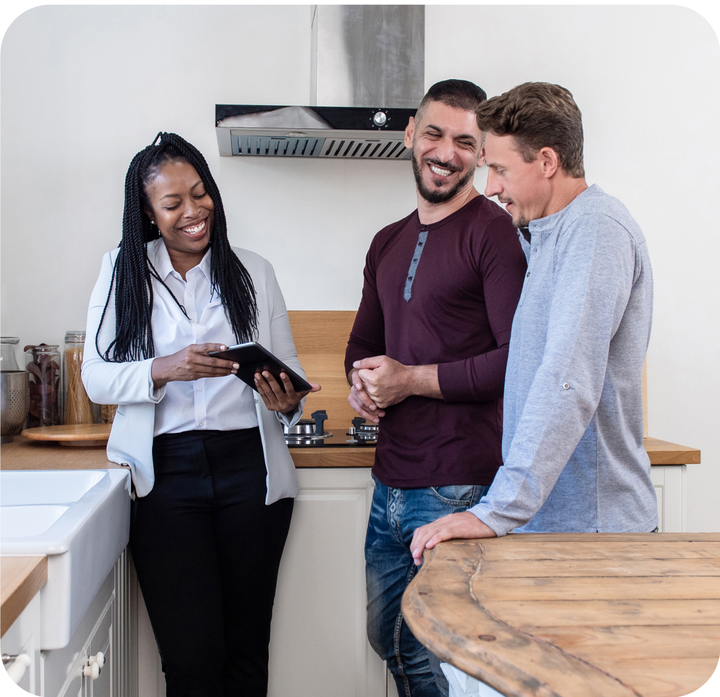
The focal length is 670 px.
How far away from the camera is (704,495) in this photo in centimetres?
245

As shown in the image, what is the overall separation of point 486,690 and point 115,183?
6.60 feet

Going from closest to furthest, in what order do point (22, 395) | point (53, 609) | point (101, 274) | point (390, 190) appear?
point (53, 609) → point (101, 274) → point (22, 395) → point (390, 190)

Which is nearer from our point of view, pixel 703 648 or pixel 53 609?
pixel 703 648

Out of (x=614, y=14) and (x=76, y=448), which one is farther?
(x=614, y=14)

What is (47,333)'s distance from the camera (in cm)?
220

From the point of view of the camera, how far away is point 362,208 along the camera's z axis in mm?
2363

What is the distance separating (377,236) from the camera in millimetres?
1704

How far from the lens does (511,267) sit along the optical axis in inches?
52.5

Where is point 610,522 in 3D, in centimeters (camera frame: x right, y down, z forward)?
(38, 27, 104)

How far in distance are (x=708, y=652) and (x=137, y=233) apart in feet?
4.57

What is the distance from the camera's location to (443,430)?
1.38 m

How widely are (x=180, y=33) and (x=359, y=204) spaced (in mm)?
814

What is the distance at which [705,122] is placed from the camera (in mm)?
2439

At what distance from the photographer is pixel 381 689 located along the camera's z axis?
183 cm

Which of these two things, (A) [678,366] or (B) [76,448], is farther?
(A) [678,366]

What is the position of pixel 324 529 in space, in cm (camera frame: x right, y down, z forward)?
(-9, 48, 180)

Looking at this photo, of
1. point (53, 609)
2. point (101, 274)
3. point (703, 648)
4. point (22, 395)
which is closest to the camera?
point (703, 648)

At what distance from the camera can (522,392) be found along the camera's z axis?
1072 mm

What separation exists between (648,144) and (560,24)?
54cm

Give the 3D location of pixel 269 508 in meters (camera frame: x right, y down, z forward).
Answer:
(-0.21, 0.37, 1.57)

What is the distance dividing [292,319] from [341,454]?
0.68 metres

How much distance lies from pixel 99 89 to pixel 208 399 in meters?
1.28
